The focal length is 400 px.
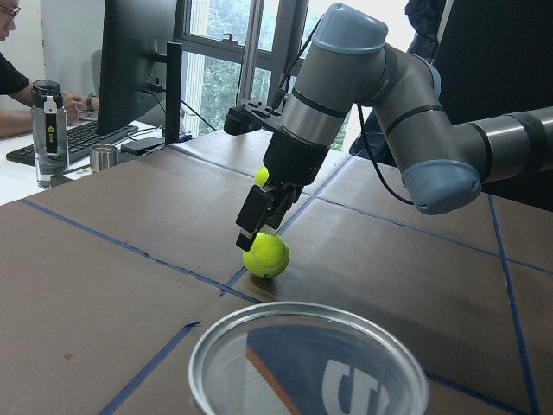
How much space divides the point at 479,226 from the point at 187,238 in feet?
2.157

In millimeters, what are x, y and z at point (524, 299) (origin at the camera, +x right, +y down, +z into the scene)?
(409, 149, 664)

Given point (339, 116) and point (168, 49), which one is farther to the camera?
point (168, 49)

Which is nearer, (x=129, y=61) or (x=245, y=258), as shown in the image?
(x=245, y=258)

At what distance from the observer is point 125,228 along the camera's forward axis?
2.152 ft

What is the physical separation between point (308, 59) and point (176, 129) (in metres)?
0.812

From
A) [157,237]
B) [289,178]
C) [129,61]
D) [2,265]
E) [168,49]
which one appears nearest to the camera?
[289,178]

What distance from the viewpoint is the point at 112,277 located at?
1.777ft

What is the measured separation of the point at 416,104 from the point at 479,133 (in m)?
0.079

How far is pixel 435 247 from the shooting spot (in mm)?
777

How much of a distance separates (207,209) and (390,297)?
36.6 cm

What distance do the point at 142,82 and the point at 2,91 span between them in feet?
2.178

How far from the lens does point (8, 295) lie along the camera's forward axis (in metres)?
0.478

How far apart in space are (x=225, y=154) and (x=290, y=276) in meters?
0.539

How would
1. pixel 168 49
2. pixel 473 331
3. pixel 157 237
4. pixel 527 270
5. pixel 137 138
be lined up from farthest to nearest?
pixel 137 138 > pixel 168 49 > pixel 527 270 > pixel 157 237 > pixel 473 331

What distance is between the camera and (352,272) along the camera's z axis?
0.648 m

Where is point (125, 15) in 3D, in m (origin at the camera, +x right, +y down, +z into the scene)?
(-0.332, -0.428, 0.881)

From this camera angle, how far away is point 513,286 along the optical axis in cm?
69.6

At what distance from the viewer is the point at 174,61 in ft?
3.590

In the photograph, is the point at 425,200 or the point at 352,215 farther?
the point at 352,215

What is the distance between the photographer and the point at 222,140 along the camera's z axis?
3.808 feet

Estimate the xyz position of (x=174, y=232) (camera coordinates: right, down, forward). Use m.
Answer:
(-0.171, 0.037, 0.670)

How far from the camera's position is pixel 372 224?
826mm
